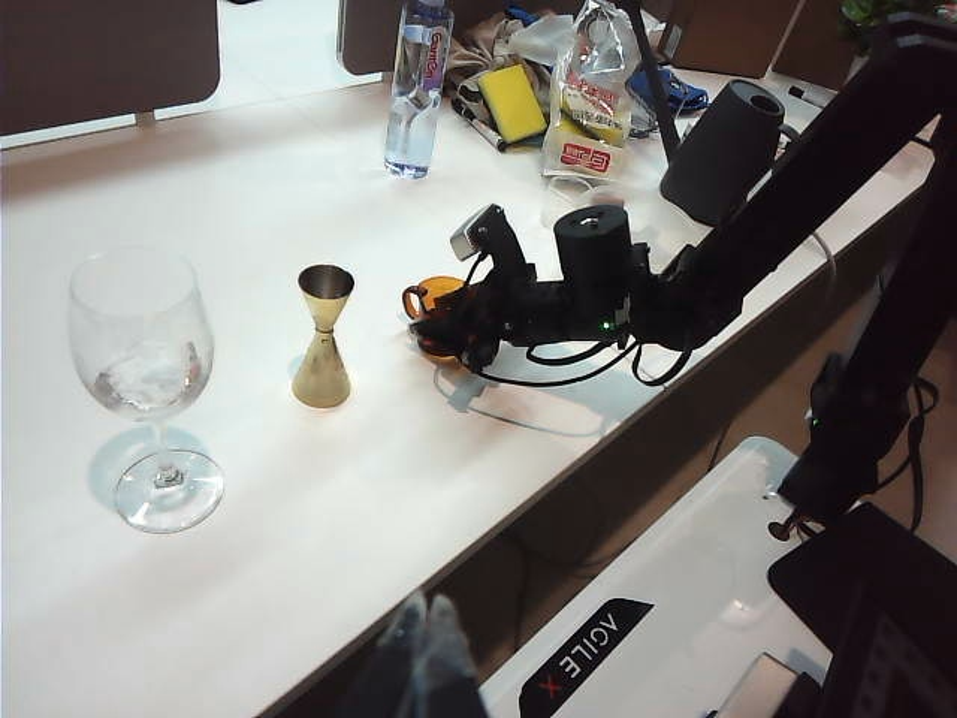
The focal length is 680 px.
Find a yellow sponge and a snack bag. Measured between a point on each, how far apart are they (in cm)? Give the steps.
Yellow sponge: at (506, 90), depth ≈ 101.9 cm
Snack bag: at (589, 126), depth ≈ 95.8 cm
Gap in the image plane ≈ 13.8 cm
Depth gap = 101.9 − 95.8 = 6.1 cm
Distance = √(gap in the image plane² + depth gap²) = √(13.8² + 6.1²) = 15.1 cm
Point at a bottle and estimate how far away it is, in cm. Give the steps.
Pixel: (410, 157)
Edges: (392, 84), (440, 91)
Apparent size = √((440 − 392)² + (91 − 84)²) = 49 px
True size ≈ 6.2 cm
Depth = focal length × true size ÷ apparent size = 680 × 6.2 ÷ 49 = 86.0 cm
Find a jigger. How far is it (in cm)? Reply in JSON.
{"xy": [320, 385], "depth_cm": 58.9}
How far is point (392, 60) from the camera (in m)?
1.066
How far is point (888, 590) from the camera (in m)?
0.585
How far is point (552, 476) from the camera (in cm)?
60.2
